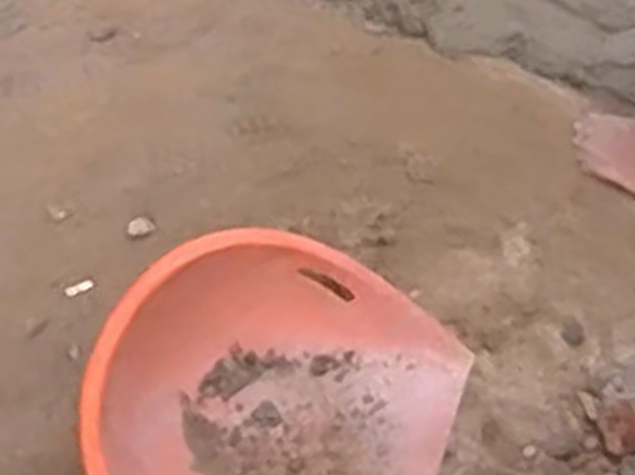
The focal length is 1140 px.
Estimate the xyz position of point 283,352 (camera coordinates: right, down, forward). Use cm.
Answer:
(-4.2, 14.5, 143.6)

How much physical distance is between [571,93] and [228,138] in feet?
1.646

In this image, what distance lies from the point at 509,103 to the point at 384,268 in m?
0.315

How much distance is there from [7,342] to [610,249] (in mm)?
796

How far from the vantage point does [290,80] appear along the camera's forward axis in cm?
165.1

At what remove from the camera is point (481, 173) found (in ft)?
5.115

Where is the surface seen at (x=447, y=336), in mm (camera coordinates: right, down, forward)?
(164, 124, 1427)

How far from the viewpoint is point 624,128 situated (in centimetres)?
155.4

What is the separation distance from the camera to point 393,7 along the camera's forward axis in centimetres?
171.9

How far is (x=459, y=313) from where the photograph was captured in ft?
4.844

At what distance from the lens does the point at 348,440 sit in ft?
4.568

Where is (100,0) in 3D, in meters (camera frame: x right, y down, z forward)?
(-0.327, -0.358, 1.750)

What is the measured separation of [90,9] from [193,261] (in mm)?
568

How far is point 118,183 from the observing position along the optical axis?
1.585 metres

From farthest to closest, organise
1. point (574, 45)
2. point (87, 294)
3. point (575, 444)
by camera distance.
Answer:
1. point (574, 45)
2. point (87, 294)
3. point (575, 444)

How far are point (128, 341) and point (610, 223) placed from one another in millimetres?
648

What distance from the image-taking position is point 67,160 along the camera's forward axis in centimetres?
160.7

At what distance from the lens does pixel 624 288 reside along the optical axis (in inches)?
58.61

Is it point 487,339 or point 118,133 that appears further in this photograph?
point 118,133

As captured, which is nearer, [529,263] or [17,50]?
[529,263]

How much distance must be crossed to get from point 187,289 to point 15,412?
0.269m

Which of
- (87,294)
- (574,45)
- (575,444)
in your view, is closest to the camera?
(575,444)

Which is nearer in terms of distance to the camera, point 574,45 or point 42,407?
point 42,407
